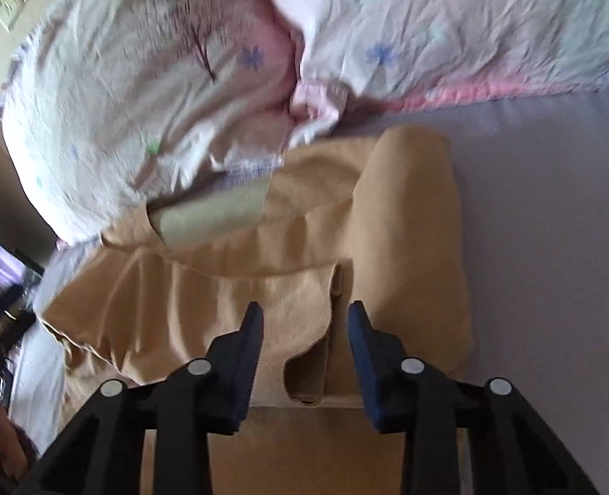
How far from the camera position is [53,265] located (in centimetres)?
49.5

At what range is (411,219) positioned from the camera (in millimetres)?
136

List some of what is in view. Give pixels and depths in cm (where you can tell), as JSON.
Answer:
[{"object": "pale collar tag", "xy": [210, 216], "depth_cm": 28.4}, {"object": "lilac bed sheet", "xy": [576, 260]}, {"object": "tan shirt", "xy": [229, 280], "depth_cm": 22.3}]

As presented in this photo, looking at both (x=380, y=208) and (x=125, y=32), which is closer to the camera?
(x=380, y=208)

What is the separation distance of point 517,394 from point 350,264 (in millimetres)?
130

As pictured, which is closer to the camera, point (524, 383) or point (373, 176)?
point (524, 383)

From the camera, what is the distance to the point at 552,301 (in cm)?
12.2

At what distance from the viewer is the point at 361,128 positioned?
0.877 feet

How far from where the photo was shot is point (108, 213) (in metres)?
0.343

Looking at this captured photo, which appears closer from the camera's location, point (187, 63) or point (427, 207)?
point (427, 207)

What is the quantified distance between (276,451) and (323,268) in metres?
0.117

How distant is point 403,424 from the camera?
64mm

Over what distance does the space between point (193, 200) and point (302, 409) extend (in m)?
0.244

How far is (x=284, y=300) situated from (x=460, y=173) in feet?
0.506

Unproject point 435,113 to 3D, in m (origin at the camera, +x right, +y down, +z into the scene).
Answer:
(0.121, -0.122, 0.238)

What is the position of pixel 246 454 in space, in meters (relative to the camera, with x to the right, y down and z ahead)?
(-0.035, 0.125, 0.147)

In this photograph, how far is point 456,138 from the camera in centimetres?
21.3

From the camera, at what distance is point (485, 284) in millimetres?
147
